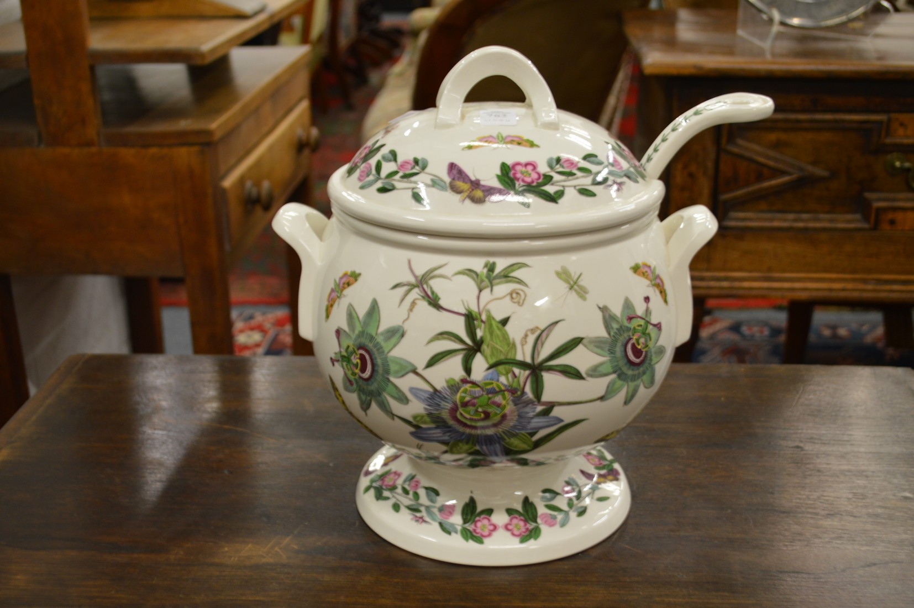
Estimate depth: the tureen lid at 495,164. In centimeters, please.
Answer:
93.6 cm
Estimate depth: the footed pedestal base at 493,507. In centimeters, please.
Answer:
103.8 cm
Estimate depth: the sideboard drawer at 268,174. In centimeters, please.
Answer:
186.9 cm
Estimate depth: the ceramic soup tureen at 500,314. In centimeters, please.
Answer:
91.5 cm
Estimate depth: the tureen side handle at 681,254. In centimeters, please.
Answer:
100.5 cm
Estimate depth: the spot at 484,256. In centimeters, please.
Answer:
91.8 cm
